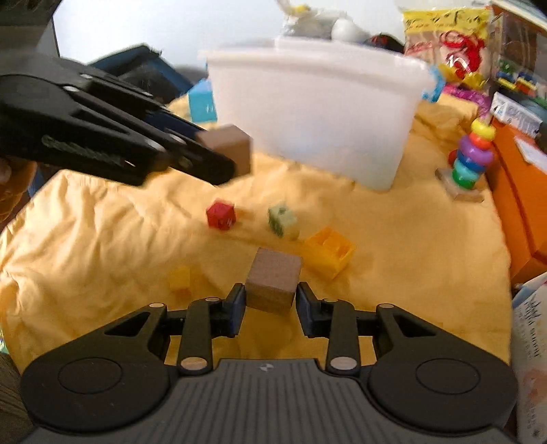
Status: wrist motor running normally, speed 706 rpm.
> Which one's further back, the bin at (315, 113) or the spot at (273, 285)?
The bin is more distant.
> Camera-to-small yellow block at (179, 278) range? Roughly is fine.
The depth is 18 centimetres.
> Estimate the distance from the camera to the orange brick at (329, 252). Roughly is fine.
18 centimetres from the camera.
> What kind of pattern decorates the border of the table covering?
A floral pattern
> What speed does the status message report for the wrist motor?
The reported wrist motor speed is 706 rpm.
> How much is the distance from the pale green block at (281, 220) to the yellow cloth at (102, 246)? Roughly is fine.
My estimate is 18 centimetres.
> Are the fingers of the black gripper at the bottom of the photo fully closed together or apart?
The gripper's fingers are apart, with a brown cube between their tips.
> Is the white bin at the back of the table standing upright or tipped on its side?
The white bin is standing upright.
